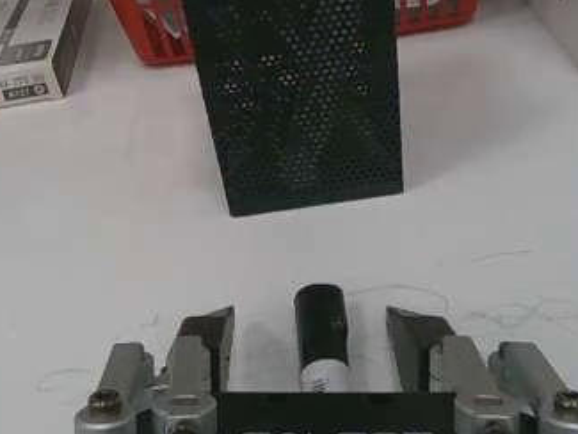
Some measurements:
Prompt: The dark marker at (322,337) is how far from the small white box at (24,38)? Give it in inches. Round it.
Response: 11 in.

Prompt: Next: the spot at (297,192) or the dark marker at (322,337), which is closer to the camera?
Response: The dark marker at (322,337).

Prompt: how far apart the spot at (504,262) and the spot at (27,27)
Give it in inches. Round it.
Response: 12 in.

